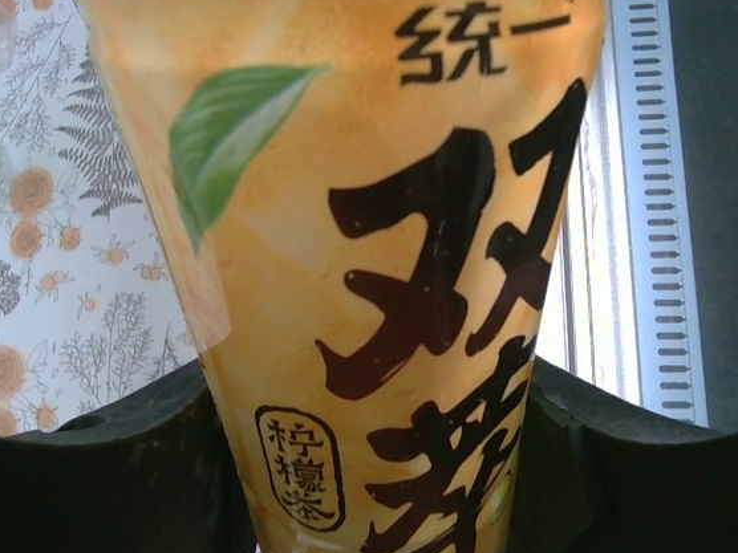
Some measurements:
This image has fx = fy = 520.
point <313, 411> → point <595, 398> length (inches): 2.0
estimated depth of point <171, 312> (inches): 15.5
point <313, 411> z distance from camera (inches): 2.5
depth to point <19, 265> (inches): 16.4
point <560, 268> or point <595, 398> farther away: point <560, 268>
farther from viewpoint point <388, 488> vs point <76, 334>: point <76, 334>
measured distance point <560, 268> to point <76, 334> (inches): 14.4
